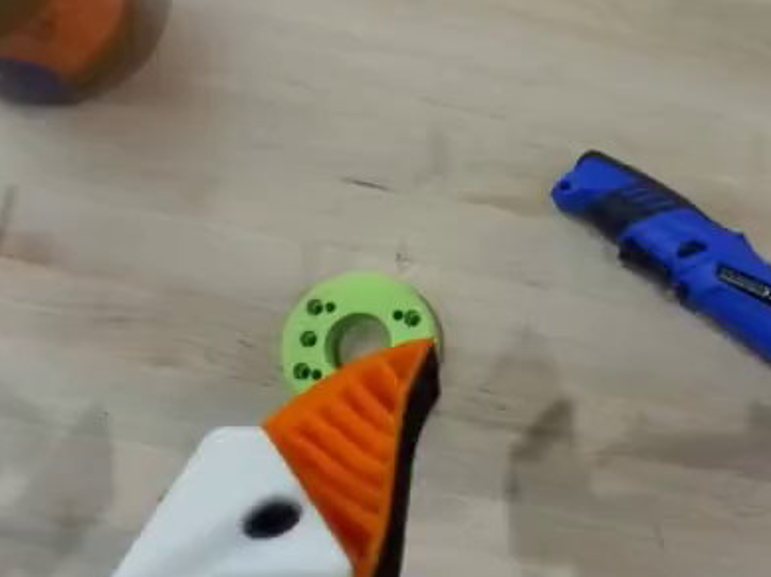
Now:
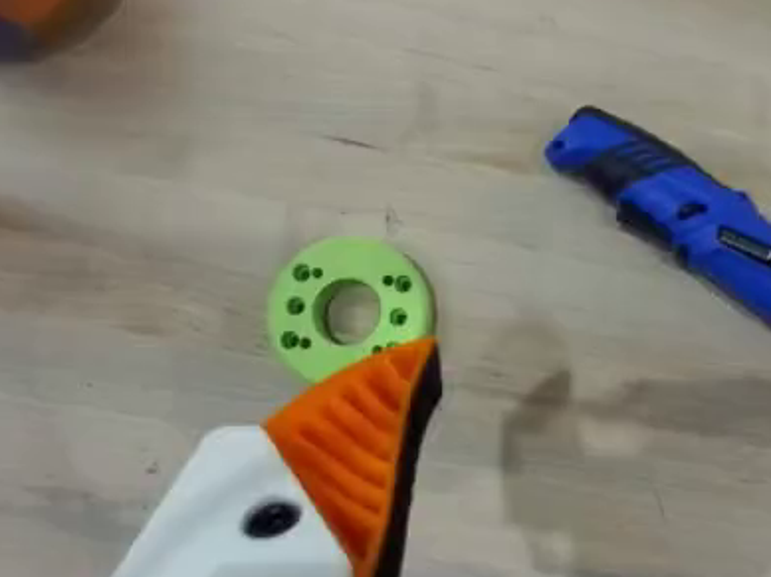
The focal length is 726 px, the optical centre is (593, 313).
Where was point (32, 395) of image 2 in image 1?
[47, 423]
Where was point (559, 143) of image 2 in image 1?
[566, 185]
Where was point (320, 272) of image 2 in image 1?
[332, 306]
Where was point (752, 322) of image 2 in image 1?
[750, 358]
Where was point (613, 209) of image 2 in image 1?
[616, 248]
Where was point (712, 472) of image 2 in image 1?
[712, 506]
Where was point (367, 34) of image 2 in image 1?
[384, 84]
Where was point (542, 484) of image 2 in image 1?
[544, 516]
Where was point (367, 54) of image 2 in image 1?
[384, 102]
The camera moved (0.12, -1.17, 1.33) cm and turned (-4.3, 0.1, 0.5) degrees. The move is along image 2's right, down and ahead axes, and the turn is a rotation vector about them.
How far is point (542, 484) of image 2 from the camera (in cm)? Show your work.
Match in image 1: (544, 516)
Lens distortion: small
Without the rotation = (544, 516) rotated by (4.3, -0.1, -0.5) degrees = (545, 459)
Parallax in y = 459 - 484 = -25 px
Pixels from centre = 459 - 313 = 146 px
Depth = (focal length · move down - pixels from centre · move ahead) / parallax = (726 · (-1.17) - 146 · 1.33) / (-25) = (-849.42 - 194.18) / (-25) = -1043.6 / (-25) = 41.7 cm
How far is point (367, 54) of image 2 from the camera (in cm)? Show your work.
Match in image 1: (384, 102)
Lens distortion: small
Without the rotation = (384, 102) rotated by (4.3, -0.1, -0.5) degrees = (375, 43)
Parallax in y = 43 - 54 = -11 px
Pixels from centre = 43 - 313 = -270 px
Depth = (focal length · move down - pixels from centre · move ahead) / parallax = (726 · (-1.17) - (-270) · 1.33) / (-11) = (-849.42 - (-359.1)) / (-11) = -490.32 / (-11) = 44.6 cm
